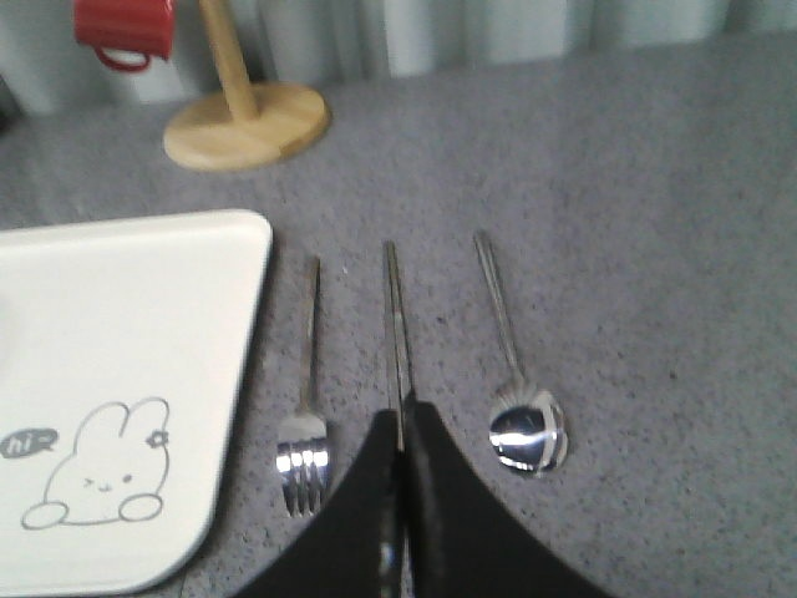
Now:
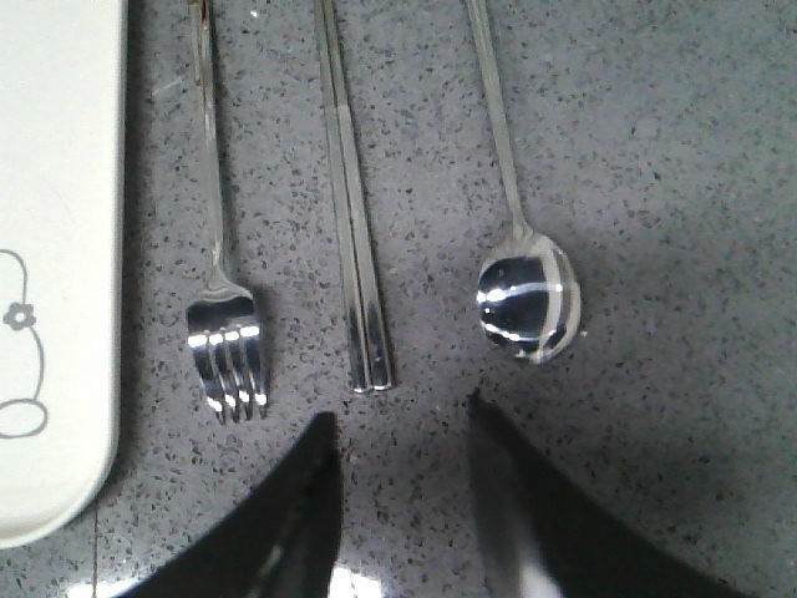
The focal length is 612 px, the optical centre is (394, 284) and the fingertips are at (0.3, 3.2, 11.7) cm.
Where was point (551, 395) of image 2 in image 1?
[549, 500]
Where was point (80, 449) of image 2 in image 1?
[183, 524]
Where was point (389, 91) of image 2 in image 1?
[429, 307]
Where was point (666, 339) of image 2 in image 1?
[639, 461]
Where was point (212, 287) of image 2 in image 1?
[296, 415]
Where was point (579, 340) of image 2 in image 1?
[570, 461]
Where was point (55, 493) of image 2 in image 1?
[158, 556]
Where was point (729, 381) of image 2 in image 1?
[693, 492]
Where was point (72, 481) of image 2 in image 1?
[171, 551]
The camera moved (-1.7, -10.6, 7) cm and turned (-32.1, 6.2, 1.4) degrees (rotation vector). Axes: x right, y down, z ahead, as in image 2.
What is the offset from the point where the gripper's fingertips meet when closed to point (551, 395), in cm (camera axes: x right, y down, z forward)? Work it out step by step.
Match in image 1: (549, 500)
Lens distortion: small
Without the rotation = (549, 500) rotated by (32.1, -6.2, -1.4) degrees = (476, 143)
Shift in y = 143 - 395 = -252 px
Pixels from centre = 143 - 284 = -141 px
Depth = (focal length * move down - pixels from centre * move ahead) / shift = (612 * (-10.6) - (-141) * 7) / (-252) = (-6487.2 - (-987)) / (-252) = -5500.2 / (-252) = 21.8 cm
Right of the camera = (x - centre x) * depth / focal length = (551 - 394) * 21.8 / 612 = 5.6 cm
Down from the camera = (y - centre y) * depth / focal length = (395 - 284) * 21.8 / 612 = 4.0 cm
Offset = (right, down, depth) - fingertips = (5.6, 4.0, 21.8) - (0.3, 3.2, 11.7) = (5.3, 0.8, 10.1) cm
Between the fingers? no
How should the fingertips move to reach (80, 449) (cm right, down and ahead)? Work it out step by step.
Match in image 1: (183, 524)
Lens distortion: small
Without the rotation = (183, 524) rotated by (32.1, -6.2, -1.4) degrees = (121, 176)
Shift in y = 176 - 449 = -273 px
Pixels from centre = 176 - 284 = -108 px
Depth = (focal length * move down - pixels from centre * move ahead) / shift = (612 * (-10.6) - (-108) * 7) / (-273) = (-6487.2 - (-756)) / (-273) = -5731.2 / (-273) = 21.0 cm
Right of the camera = (x - centre x) * depth / focal length = (80 - 394) * 21.0 / 612 = -10.8 cm
Down from the camera = (y - centre y) * depth / focal length = (449 - 284) * 21.0 / 612 = 5.7 cm
Offset = (right, down, depth) - fingertips = (-10.8, 5.7, 21.0) - (0.3, 3.2, 11.7) = (-11.1, 2.5, 9.3) cm
Between the fingers? no
